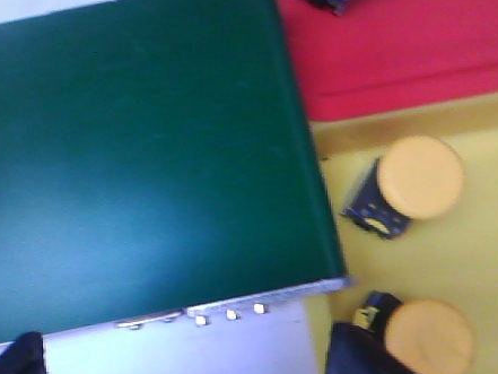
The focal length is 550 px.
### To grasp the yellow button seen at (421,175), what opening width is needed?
3.8 centimeters

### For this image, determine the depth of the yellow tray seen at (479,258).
32.2 centimeters

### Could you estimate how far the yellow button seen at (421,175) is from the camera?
25.0 centimeters

